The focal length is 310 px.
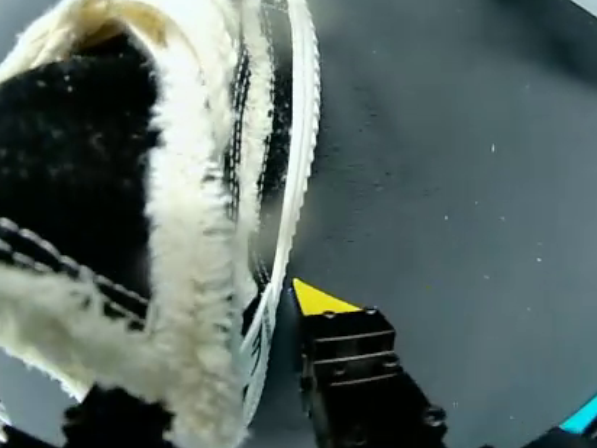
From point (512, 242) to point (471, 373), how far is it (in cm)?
8.0

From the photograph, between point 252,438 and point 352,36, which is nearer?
point 352,36

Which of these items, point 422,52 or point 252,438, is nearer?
point 422,52

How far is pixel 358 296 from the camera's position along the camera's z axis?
14.0cm

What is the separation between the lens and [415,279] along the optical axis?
0.140 metres

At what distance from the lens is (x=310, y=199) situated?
13.4 centimetres

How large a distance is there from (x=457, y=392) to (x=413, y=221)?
0.386 ft

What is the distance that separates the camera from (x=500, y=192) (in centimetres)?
13.7

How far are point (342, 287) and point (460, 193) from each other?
0.240 ft

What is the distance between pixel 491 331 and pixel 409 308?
0.211 ft

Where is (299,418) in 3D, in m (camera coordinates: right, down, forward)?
(0.004, 0.111, 0.148)

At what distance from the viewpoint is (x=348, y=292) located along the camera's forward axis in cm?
14.0

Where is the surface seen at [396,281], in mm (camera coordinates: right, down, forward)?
(47, 29, 140)

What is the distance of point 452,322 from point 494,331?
36 millimetres

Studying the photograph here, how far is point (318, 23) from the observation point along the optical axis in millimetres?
124

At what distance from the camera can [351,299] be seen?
14.0 centimetres

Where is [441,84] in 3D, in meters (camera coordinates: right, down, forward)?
(0.074, -0.066, 0.130)

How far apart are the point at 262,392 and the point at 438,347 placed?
0.314 ft

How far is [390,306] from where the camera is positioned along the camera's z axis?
141 mm

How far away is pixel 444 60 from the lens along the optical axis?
128 millimetres
